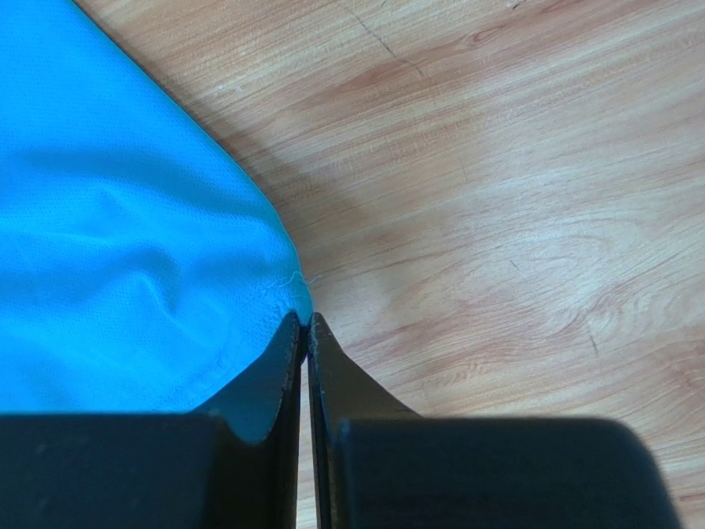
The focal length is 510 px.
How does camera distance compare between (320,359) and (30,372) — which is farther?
(30,372)

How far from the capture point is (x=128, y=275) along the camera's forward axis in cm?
20.2

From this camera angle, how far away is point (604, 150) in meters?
0.17

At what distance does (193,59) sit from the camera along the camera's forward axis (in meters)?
0.18

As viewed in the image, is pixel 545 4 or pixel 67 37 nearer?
pixel 545 4

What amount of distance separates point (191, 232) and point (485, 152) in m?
0.11

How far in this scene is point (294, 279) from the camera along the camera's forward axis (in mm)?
194

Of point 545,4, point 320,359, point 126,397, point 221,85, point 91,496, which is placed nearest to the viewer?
point 91,496

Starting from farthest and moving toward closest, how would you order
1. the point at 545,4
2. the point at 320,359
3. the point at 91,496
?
the point at 545,4 > the point at 320,359 > the point at 91,496

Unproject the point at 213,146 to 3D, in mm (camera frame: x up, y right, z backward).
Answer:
(44, -53, -185)

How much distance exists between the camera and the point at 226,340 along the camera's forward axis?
0.666 ft

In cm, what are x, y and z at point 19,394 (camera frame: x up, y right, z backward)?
(-6.3, -16.0, -22.9)

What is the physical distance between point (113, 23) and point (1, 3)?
49 millimetres

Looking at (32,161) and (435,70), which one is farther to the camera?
(32,161)

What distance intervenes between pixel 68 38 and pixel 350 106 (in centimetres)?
11.5

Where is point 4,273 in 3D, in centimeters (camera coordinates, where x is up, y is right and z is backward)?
(-0.4, -15.5, -21.1)

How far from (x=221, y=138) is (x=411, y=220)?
7.9 cm

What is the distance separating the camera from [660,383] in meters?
0.19

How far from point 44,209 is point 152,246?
50mm

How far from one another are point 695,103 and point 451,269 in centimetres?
9.1

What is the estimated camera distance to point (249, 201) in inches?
7.35

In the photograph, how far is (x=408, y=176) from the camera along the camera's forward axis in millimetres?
183

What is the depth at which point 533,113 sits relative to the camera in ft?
0.56
